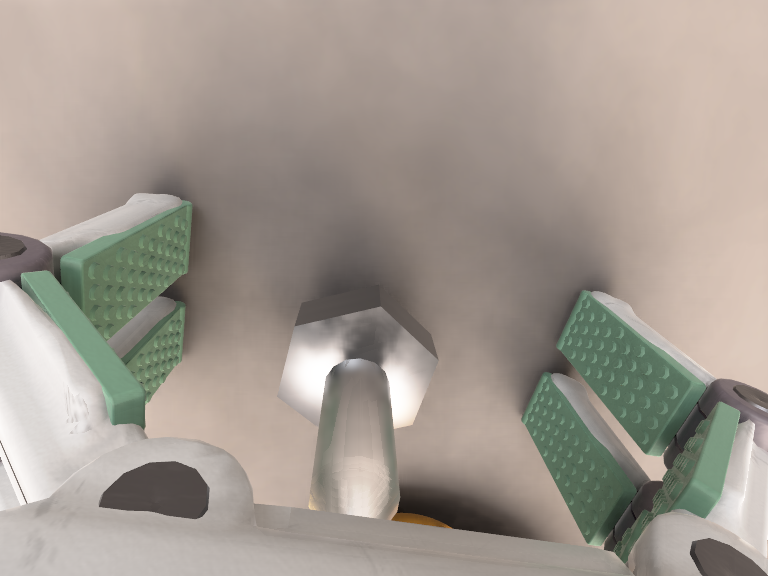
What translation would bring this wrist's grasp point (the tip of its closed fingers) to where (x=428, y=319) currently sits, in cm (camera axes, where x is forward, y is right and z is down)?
(0.2, 1.5, -0.1)

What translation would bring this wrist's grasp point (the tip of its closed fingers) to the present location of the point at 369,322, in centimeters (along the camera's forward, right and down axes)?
(-2.9, -0.2, -0.3)

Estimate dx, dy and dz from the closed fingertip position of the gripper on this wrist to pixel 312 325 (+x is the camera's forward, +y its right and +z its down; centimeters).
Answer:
(-2.9, -1.5, -0.2)

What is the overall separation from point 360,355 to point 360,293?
0.017 meters

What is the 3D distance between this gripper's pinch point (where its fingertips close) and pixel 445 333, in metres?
0.022

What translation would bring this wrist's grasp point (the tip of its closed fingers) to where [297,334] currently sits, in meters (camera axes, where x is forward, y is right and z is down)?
(-0.028, -0.019, 0.000)

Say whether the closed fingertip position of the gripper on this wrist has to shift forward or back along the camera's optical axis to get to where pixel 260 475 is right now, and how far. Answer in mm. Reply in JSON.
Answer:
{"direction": "forward", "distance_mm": 24}

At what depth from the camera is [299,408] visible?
109 mm

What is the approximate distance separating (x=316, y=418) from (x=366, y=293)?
0.035 meters

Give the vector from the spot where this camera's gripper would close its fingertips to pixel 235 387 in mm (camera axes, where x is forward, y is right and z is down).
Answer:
(9, -46, 21)

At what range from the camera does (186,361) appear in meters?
0.133

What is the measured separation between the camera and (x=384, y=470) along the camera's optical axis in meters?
0.073

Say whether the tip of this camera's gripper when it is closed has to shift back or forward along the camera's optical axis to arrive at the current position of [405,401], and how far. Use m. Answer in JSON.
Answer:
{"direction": "back", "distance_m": 0.021}

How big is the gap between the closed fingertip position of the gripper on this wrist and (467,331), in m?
0.028

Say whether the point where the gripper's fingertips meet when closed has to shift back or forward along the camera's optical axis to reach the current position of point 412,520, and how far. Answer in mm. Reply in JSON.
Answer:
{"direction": "forward", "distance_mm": 19}

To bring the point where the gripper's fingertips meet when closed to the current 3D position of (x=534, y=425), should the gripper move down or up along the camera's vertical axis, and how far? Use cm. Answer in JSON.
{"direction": "down", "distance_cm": 3.3}

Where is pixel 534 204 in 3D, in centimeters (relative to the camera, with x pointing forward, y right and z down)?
(11.8, 4.2, -2.3)

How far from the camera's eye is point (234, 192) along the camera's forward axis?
4.43 inches

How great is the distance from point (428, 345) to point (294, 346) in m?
0.033

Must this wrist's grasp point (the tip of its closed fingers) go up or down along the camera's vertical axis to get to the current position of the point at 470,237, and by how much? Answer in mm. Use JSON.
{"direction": "up", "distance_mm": 26}
